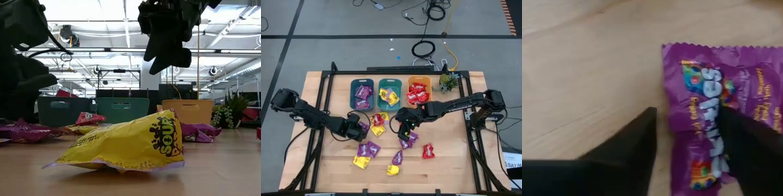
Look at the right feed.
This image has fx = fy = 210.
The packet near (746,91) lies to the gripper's right.
